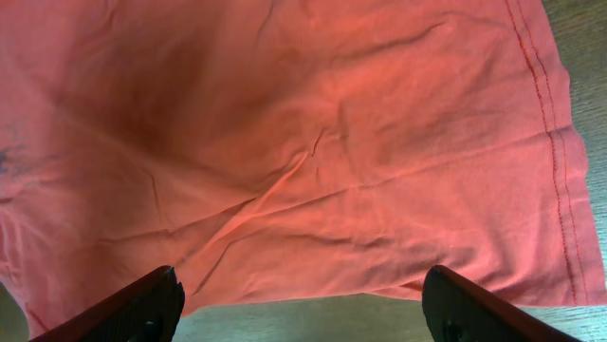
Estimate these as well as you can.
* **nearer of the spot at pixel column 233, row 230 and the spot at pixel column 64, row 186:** spot at pixel column 233, row 230
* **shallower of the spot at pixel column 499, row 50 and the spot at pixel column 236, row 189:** spot at pixel column 499, row 50
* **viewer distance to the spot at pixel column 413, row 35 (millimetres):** 229
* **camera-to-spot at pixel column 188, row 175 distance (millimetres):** 310
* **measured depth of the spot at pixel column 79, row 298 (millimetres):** 383
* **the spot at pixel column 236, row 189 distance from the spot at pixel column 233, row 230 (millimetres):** 40
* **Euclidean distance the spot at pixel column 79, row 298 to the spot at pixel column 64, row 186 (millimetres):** 142
